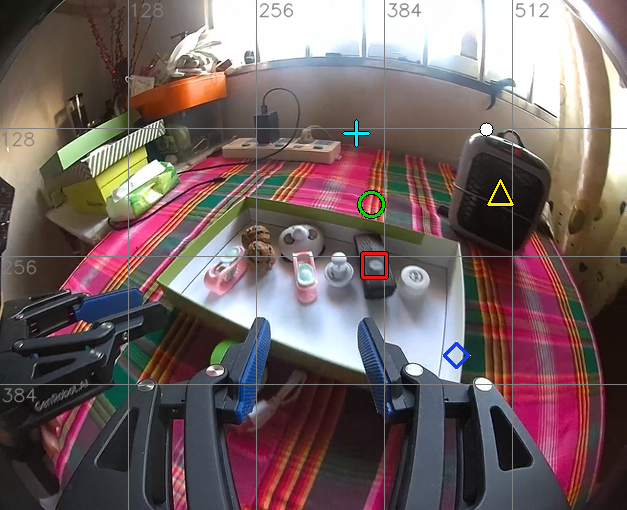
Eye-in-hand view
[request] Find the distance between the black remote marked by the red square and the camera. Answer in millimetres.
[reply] 200
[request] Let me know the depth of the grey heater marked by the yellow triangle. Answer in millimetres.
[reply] 194
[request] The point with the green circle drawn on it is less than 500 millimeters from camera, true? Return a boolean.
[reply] true
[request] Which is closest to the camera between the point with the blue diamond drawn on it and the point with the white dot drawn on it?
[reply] point with the blue diamond drawn on it
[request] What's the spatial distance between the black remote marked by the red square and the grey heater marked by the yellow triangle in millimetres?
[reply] 170
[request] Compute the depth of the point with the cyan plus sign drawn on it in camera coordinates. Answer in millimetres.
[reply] 507
